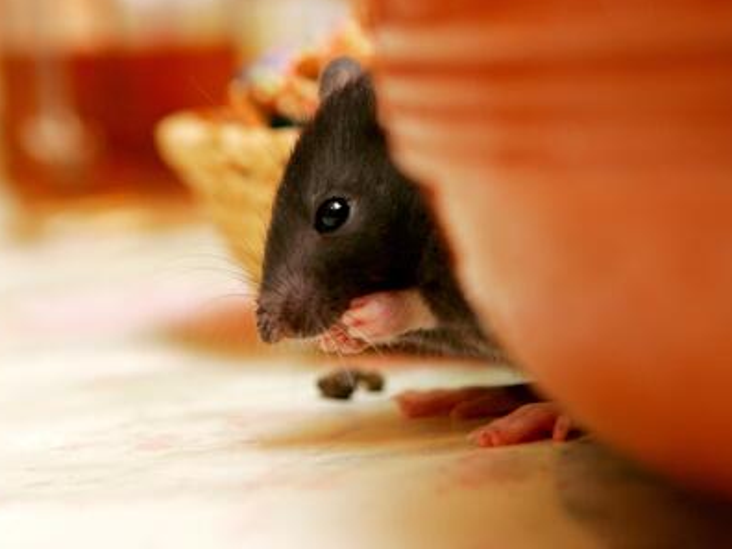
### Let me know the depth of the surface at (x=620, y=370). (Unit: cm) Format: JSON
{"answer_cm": 37.5}

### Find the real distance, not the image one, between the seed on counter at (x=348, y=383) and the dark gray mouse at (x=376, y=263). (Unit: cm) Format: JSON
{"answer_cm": 6.1}

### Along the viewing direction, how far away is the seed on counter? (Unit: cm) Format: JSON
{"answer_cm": 54.3}

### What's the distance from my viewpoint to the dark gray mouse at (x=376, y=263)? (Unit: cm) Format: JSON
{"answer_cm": 49.1}

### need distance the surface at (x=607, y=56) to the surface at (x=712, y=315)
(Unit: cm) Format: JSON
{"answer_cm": 4.5}

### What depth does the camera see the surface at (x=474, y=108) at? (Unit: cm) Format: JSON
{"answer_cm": 36.9}

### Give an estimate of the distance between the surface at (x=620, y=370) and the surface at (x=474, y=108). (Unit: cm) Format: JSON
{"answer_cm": 5.0}

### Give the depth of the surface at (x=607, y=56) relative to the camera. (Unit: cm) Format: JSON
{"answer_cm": 35.4}

